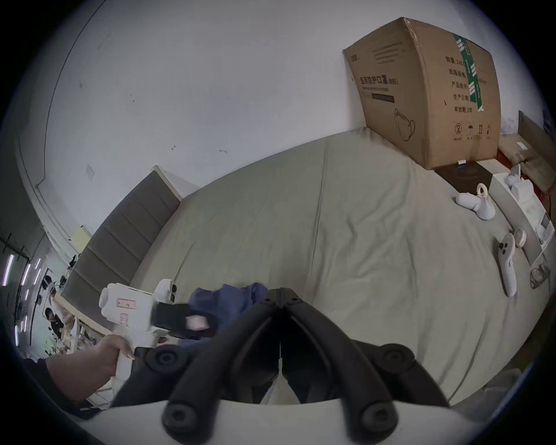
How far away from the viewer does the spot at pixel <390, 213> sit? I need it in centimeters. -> 34.5 cm
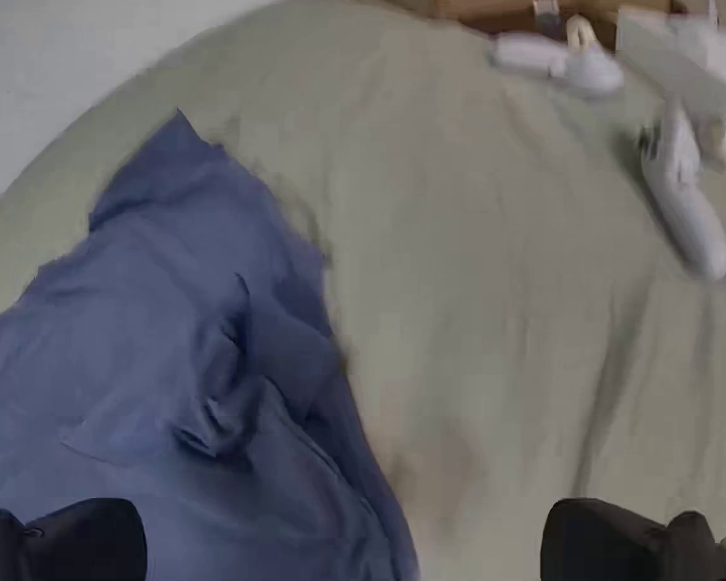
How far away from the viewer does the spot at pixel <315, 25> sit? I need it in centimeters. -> 51.1 cm
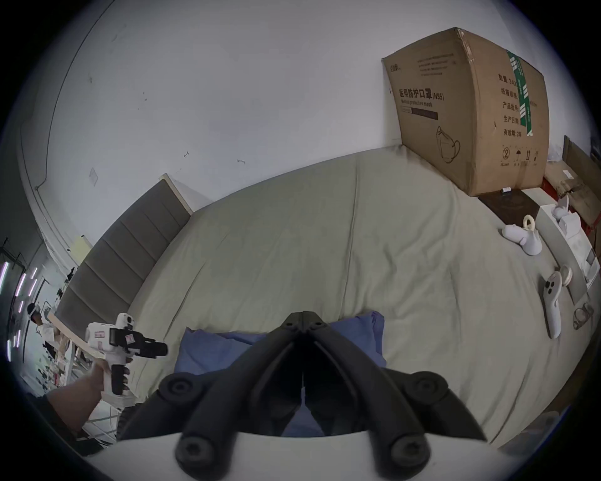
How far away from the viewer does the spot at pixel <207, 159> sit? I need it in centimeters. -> 95.7 cm
